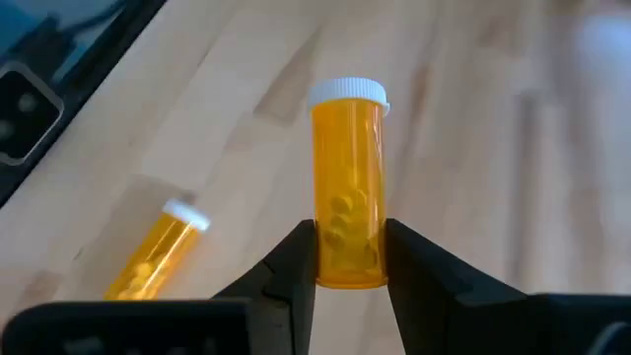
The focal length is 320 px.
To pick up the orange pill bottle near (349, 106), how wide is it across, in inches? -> 0.9
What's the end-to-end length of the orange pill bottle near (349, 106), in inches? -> 2.6
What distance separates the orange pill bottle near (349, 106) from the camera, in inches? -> 4.0
